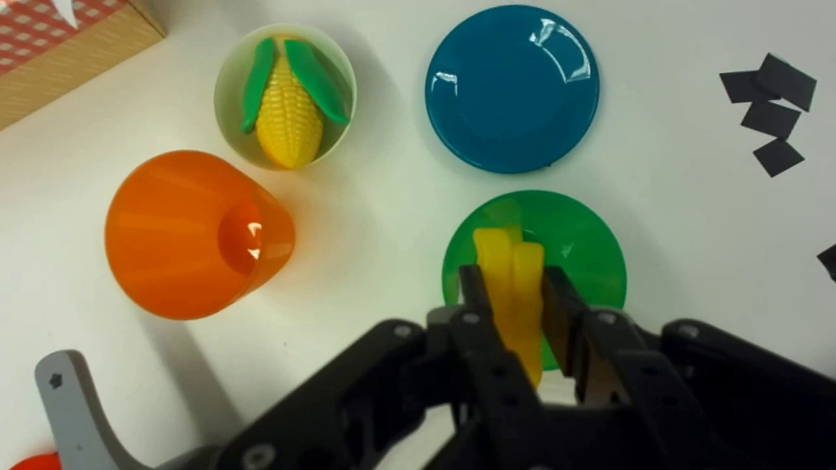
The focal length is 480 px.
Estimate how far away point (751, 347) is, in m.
0.114
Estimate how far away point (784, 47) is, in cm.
26.6
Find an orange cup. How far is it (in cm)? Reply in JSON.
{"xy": [176, 222], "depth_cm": 25.8}
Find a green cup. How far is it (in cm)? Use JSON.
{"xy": [588, 241], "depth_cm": 20.3}
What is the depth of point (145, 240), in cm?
23.8
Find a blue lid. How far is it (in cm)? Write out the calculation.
Pixel: (513, 91)
Opposite edges: (450, 151), (573, 28)
Size in pixels = sqrt((573 - 450)^2 + (151 - 28)^2) = 174 px
Real size: about 9.7 cm
Depth = focal length * real size / size in pixels = 480 * 9.7 / 174 = 26.8 cm
